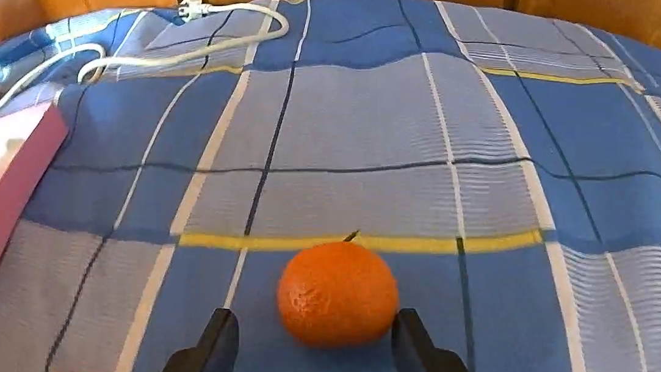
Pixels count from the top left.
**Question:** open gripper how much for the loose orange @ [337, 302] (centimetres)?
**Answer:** 3.6 cm

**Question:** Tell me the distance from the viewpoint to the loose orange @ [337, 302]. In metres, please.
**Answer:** 0.102 m

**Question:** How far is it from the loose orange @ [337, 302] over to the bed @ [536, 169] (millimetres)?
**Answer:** 129 mm

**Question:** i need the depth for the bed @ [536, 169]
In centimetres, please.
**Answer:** 16.2 cm

